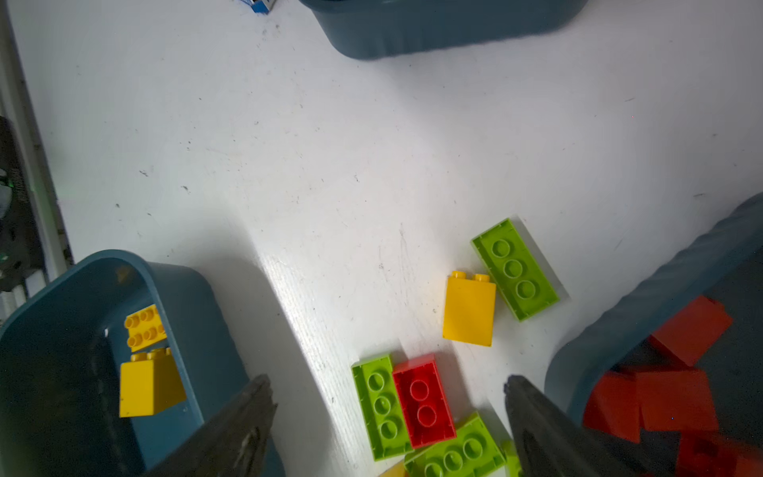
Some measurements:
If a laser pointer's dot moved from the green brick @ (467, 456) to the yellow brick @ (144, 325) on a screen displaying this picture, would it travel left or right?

left

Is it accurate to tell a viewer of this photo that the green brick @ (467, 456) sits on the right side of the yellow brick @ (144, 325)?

yes

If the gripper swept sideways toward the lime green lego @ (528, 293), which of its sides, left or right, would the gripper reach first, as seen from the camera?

left

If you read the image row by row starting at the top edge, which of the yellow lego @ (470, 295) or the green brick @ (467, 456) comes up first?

the yellow lego

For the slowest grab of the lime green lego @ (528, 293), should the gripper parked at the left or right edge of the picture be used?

left

